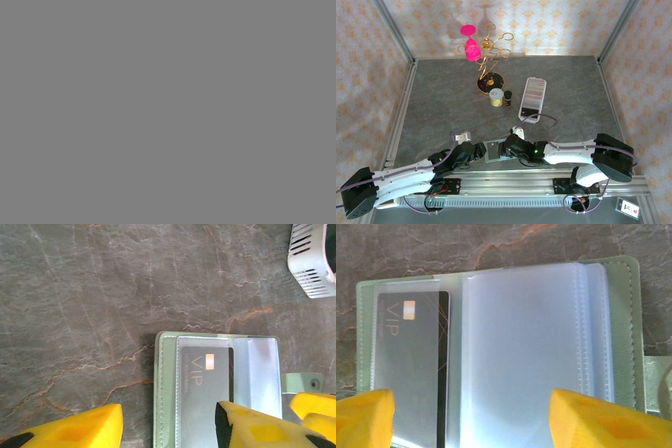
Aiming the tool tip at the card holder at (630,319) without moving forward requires 0.066m right and 0.019m up.
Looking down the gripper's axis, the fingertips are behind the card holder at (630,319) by 0.026m.
